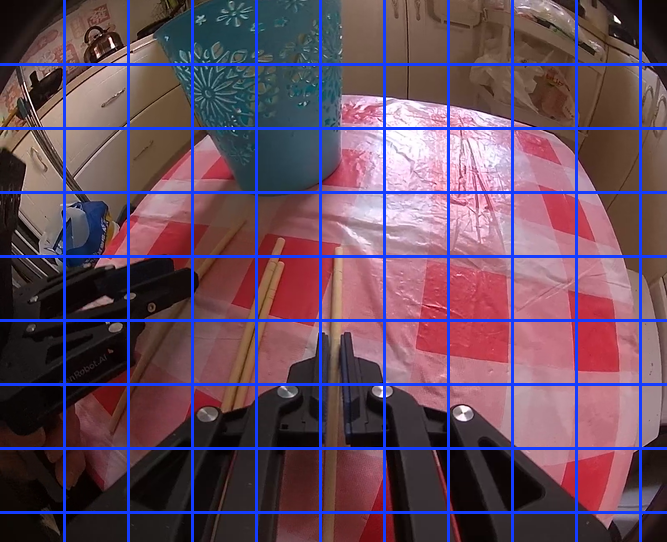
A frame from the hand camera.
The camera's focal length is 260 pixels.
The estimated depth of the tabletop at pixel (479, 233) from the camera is 6.1 inches.
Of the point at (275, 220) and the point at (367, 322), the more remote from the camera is the point at (275, 220).
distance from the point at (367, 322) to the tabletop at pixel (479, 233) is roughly 4.0 inches
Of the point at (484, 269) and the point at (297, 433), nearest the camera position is the point at (297, 433).
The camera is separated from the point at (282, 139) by 5.9 inches.
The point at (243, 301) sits 5.9 inches from the camera.
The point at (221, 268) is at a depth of 6.5 inches.
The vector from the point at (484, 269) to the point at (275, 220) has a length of 5.9 inches.
